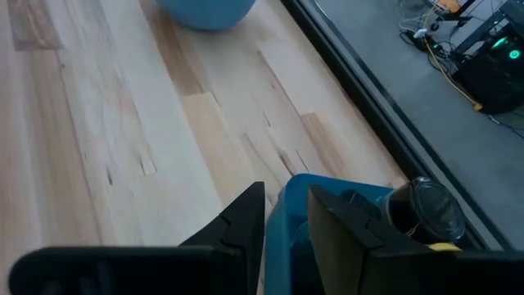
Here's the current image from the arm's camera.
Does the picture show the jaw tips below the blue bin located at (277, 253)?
no

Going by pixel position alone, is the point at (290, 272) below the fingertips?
yes

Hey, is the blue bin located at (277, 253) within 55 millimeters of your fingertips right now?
no

